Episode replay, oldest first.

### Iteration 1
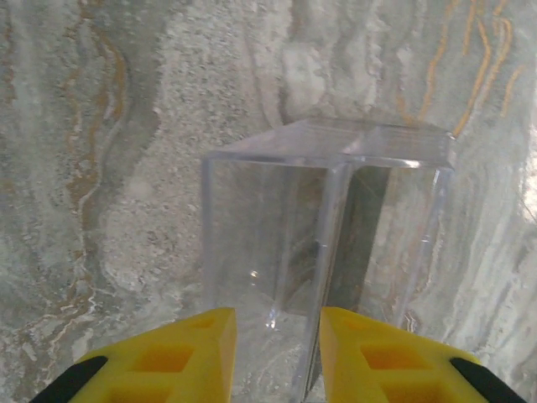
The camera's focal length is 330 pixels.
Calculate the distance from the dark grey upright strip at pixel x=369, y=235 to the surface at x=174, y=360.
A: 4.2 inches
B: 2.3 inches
A
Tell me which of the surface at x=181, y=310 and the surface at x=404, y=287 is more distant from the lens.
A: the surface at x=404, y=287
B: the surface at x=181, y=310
B
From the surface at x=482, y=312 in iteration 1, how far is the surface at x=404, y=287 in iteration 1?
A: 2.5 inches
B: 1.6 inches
B

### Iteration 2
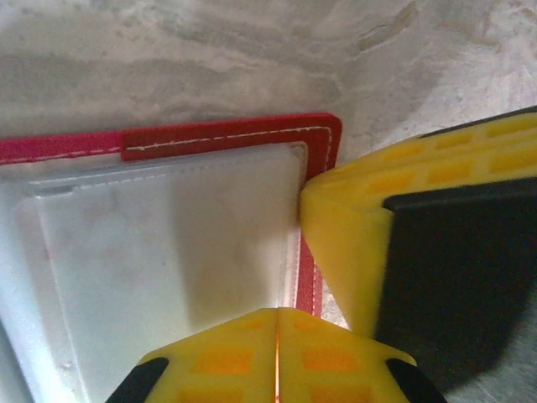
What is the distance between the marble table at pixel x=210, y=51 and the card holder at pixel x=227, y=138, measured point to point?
0.7 inches
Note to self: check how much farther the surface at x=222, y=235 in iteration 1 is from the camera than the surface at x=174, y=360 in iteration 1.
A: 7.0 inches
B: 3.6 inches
B
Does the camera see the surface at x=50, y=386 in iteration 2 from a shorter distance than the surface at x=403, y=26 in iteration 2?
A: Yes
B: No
A
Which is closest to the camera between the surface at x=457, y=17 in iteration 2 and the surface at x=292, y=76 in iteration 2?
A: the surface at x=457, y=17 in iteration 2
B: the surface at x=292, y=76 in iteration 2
B
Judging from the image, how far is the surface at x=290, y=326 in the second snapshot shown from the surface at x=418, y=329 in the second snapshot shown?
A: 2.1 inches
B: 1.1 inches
B
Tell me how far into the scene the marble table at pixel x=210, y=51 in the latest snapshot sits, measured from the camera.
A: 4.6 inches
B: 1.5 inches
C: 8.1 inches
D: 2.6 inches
D
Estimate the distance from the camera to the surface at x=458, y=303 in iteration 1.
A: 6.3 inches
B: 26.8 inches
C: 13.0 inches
A
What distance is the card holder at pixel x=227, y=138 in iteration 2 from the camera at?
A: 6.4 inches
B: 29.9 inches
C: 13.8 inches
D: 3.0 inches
D
